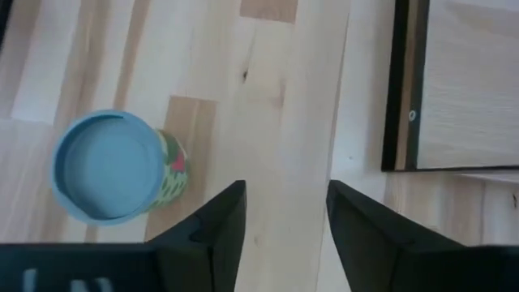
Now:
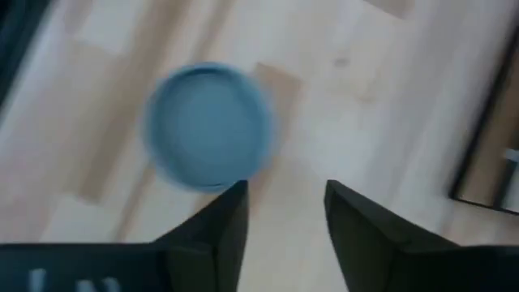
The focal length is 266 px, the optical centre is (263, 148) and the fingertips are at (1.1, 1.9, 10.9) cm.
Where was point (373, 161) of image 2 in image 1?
[299, 154]
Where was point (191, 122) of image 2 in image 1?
[94, 166]
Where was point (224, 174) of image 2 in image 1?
[127, 205]
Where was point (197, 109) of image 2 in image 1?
[97, 154]
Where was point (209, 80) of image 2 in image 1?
[109, 125]
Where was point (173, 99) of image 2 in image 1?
[79, 146]
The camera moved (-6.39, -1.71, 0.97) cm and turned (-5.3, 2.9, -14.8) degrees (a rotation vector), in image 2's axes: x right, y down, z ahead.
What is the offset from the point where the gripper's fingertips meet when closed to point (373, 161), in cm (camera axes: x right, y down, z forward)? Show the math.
Same point in image 1: (299, 154)
Lens distortion: small
Without the rotation = (299, 154) rotated by (5.3, -2.9, 14.8) degrees = (286, 137)
Disparity in x = 286 - 373 = -87 px
Pixels from centre = 286 - 263 = 23 px
Depth = (focal length * move right - pixels from centre * move ahead) / disparity = (266 * (-6.39) - 23 * 0.97) / (-87) = (-1699.74 - 22.31) / (-87) = -1722.05 / (-87) = 19.8 cm
Right of the camera = (x - centre x) * depth / focal length = (373 - 263) * 19.8 / 266 = 8.2 cm
Down from the camera = (y - centre y) * depth / focal length = (161 - 148) * 19.8 / 266 = 1.0 cm
Offset = (right, down, depth) - fingertips = (8.2, 1.0, 19.8) - (1.1, 1.9, 10.9) = (7.1, -0.9, 8.9) cm
Between the fingers? no
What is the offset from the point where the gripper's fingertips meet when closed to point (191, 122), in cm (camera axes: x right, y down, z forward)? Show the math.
Same point in image 1: (94, 166)
Lens distortion: small
Without the rotation = (94, 166) rotated by (5.3, -2.9, 14.8) degrees = (78, 95)
Disparity in x = 78 - 191 = -113 px
Pixels from centre = 78 - 263 = -185 px
Depth = (focal length * move right - pixels from centre * move ahead) / disparity = (266 * (-6.39) - (-185) * 0.97) / (-113) = (-1699.74 - (-179.45)) / (-113) = -1520.29 / (-113) = 13.5 cm
Right of the camera = (x - centre x) * depth / focal length = (191 - 263) * 13.5 / 266 = -3.7 cm
Down from the camera = (y - centre y) * depth / focal length = (122 - 148) * 13.5 / 266 = -1.3 cm
Offset = (right, down, depth) - fingertips = (-3.7, -1.3, 13.5) - (1.1, 1.9, 10.9) = (-4.8, -3.2, 2.6) cm
Between the fingers? no
